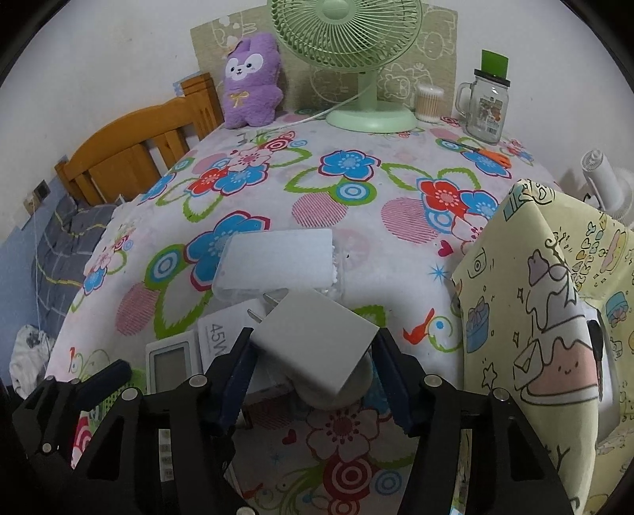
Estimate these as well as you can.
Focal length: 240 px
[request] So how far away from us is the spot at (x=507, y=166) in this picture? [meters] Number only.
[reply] 0.277
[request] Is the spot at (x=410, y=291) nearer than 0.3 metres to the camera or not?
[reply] yes
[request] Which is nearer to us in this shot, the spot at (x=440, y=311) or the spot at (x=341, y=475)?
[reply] spot at (x=341, y=475)
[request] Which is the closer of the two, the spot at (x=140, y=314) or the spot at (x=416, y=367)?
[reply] spot at (x=416, y=367)
